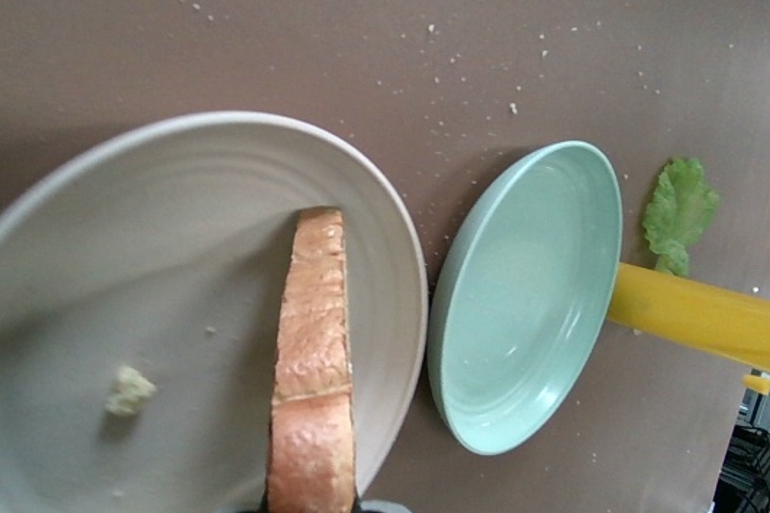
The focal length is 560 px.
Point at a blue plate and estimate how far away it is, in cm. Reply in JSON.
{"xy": [527, 277], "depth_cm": 37.2}
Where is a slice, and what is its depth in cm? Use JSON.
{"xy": [311, 458], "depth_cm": 11.2}
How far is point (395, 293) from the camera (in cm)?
26.5
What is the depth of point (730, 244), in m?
0.726
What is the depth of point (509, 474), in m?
0.447
